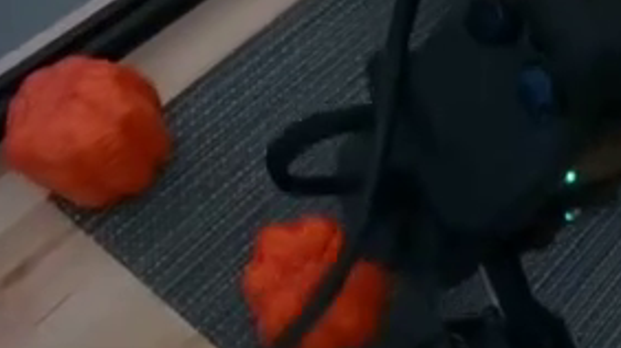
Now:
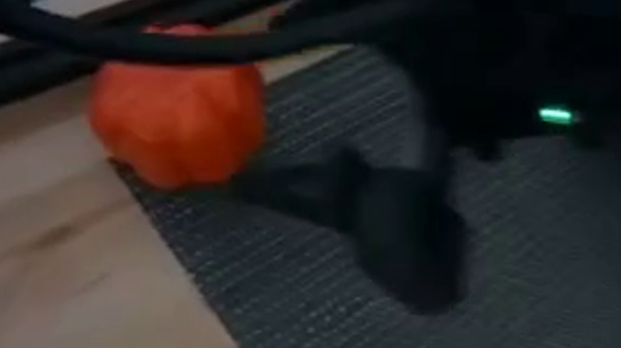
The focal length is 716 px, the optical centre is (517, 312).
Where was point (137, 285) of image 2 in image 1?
[97, 298]
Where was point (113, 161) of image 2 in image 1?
[51, 199]
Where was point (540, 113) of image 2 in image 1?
moved
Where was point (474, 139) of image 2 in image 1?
moved
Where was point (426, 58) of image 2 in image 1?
moved
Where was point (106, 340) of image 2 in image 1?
out of view
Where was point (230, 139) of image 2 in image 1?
[129, 142]
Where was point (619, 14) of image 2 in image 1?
moved
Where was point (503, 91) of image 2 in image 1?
moved
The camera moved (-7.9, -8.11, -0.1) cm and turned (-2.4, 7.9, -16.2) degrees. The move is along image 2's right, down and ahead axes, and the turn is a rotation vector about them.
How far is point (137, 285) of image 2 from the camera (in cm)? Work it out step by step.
Match in image 1: (97, 298)
Lens distortion: small
Without the rotation = (97, 298) rotated by (2.4, -7.9, 16.2) degrees = (-22, 122)
Shift in y = 122 − 285 = -163 px
Pixels from centre = 122 − 312 = -190 px
Depth = (focal length × move down − pixels from centre × move ahead) ÷ shift = (716 × (-8.11) − (-190) × (-0.1)) ÷ (-163) = (-5806.76 − 19) ÷ (-163) = -5825.76 ÷ (-163) = 35.7 cm
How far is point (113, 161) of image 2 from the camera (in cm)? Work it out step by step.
Match in image 1: (51, 199)
Lens distortion: too large to triangulate
Depth ≈ 35.4 cm
